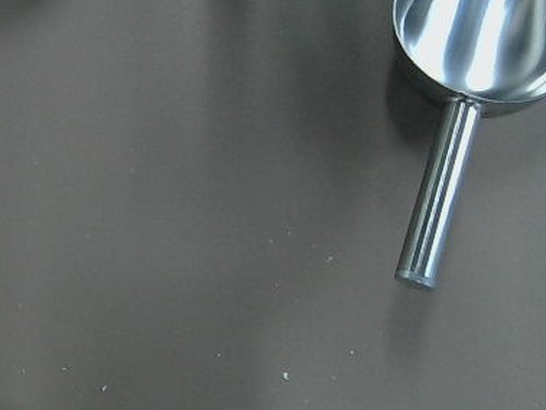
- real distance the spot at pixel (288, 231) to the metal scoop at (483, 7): 160 mm
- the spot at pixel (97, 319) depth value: 364 mm
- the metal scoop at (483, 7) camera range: 363 mm
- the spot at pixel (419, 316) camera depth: 363 mm
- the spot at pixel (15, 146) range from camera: 377 mm
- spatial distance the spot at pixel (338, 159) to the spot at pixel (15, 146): 186 mm
